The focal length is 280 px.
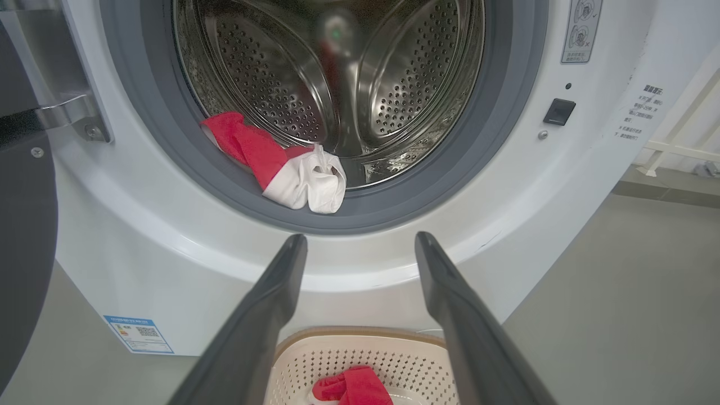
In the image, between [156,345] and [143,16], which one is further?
[156,345]

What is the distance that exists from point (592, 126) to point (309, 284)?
1.144ft

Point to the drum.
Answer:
[338,84]

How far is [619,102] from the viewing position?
0.711 feet

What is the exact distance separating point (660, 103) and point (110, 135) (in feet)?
1.514

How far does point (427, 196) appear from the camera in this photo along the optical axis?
30.9 centimetres

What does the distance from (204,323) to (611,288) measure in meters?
1.139

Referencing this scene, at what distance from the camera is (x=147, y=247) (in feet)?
0.953

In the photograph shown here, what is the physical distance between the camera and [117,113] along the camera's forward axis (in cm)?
22.3

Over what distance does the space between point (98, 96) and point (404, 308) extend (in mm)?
397

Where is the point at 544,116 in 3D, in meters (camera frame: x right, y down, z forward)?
(0.168, -0.089, 0.243)

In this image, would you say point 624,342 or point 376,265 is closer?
point 376,265

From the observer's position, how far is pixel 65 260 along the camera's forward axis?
0.963ft

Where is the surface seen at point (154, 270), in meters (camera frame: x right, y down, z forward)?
(-0.239, 0.065, 0.311)

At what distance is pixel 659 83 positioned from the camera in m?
0.197

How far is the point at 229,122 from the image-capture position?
0.291 m

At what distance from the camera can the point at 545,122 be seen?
0.247m

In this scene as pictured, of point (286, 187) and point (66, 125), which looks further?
point (286, 187)
